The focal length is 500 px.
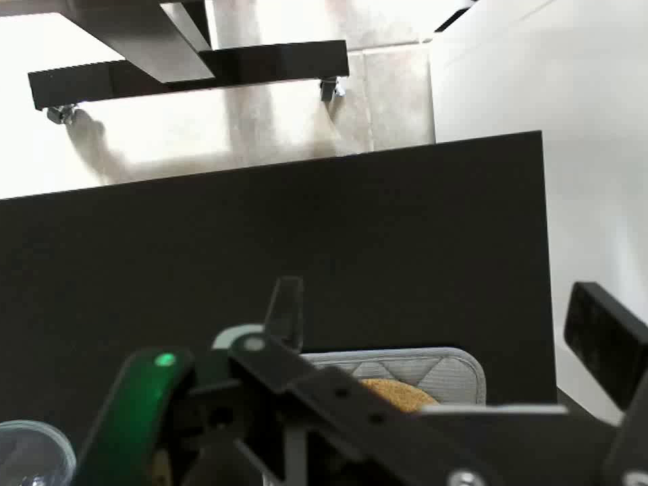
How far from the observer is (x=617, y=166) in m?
0.501

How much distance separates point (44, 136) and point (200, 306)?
2.936 ft

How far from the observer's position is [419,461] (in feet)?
0.234

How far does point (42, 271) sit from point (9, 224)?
0.045 metres

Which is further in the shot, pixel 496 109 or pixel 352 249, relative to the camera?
pixel 496 109

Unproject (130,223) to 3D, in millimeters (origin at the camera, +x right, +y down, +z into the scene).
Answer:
(-161, -17, 419)

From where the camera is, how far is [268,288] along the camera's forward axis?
436mm

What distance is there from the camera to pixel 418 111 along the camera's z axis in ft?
3.801

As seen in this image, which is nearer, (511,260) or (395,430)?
(395,430)

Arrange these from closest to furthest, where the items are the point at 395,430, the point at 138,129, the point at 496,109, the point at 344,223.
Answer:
the point at 395,430, the point at 344,223, the point at 496,109, the point at 138,129

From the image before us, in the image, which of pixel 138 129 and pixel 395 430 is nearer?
pixel 395 430

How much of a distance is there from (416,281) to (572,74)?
1.060 feet

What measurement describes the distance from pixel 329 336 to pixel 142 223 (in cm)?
18.9

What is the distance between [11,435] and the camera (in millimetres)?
400

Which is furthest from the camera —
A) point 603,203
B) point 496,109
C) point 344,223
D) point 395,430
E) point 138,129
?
point 138,129

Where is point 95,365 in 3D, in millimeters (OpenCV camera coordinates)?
(-198, 107, 436)

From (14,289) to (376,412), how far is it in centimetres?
42.8

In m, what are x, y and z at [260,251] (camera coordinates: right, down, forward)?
(-0.055, 0.007, 0.430)

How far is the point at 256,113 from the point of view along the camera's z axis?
113.8 centimetres

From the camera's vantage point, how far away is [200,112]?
44.49 inches

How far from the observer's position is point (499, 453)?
0.271 feet

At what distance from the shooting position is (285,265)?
43.3 cm

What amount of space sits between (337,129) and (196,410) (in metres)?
1.089
